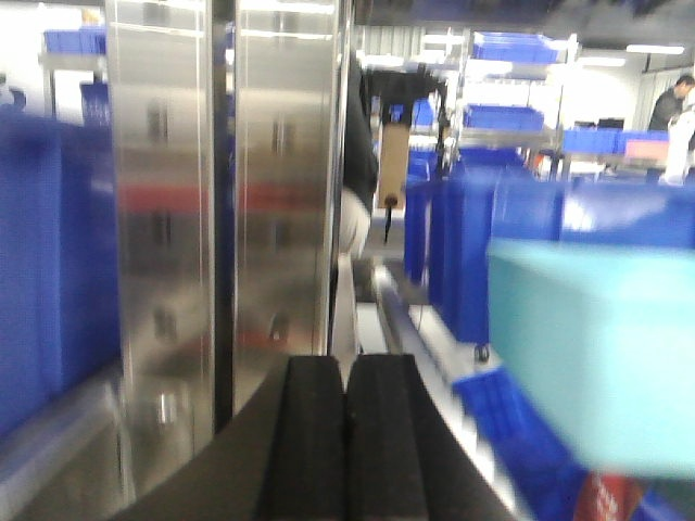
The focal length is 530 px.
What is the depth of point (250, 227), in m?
0.25
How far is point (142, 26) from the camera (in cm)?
25.1
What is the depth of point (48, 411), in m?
0.27
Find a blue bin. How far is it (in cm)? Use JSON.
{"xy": [59, 271], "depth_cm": 29.1}
